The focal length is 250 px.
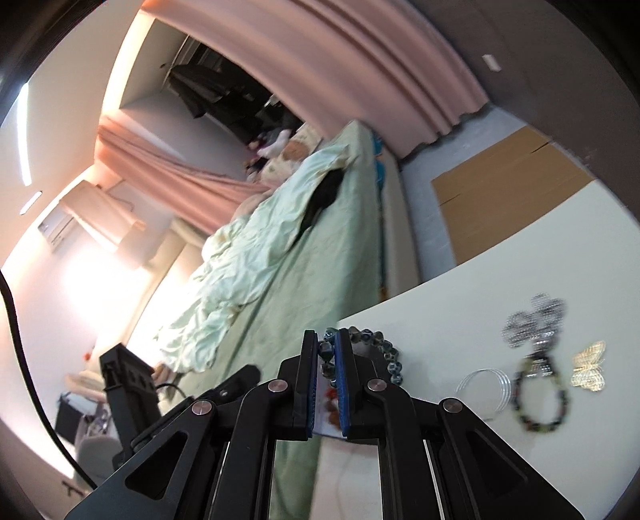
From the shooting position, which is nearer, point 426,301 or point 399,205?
point 426,301

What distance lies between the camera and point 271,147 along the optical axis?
1665 mm

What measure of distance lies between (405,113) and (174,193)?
2.04 metres

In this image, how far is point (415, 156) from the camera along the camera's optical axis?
143.1 cm

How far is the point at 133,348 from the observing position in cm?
152.3

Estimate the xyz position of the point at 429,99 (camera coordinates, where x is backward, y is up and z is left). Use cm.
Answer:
(-106.1, 101.5, -61.1)

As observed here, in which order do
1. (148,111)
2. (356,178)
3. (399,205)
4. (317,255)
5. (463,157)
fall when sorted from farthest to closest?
(148,111)
(463,157)
(399,205)
(356,178)
(317,255)

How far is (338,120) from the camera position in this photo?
4.406ft

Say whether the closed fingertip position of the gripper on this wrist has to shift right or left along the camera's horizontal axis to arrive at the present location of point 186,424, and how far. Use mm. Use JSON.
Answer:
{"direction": "left", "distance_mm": 41}

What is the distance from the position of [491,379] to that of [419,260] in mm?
829

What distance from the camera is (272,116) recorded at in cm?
237.5

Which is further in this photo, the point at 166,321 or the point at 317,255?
the point at 166,321

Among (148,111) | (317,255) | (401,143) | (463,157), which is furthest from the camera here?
(148,111)

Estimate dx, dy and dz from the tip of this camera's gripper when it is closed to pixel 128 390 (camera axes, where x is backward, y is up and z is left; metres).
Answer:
(-0.013, -0.061, 0.166)

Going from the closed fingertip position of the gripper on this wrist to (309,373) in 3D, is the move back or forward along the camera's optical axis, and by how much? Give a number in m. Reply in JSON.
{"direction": "back", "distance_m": 0.044}

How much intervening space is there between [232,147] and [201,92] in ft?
2.56

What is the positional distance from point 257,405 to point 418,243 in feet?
3.43

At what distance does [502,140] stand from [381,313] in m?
1.21

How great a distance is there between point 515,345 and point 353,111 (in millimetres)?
1527

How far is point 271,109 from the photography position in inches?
89.58

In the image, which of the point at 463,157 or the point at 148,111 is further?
the point at 148,111

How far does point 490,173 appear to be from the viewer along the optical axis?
0.84 metres

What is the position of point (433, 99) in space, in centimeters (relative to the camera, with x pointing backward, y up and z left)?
(-106.3, 102.9, -64.1)

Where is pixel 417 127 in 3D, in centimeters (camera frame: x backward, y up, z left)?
(-122.1, 90.0, -57.0)

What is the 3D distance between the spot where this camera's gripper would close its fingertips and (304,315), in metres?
0.36

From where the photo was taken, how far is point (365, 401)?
0.239 feet

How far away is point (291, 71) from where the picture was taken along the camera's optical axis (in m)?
1.11
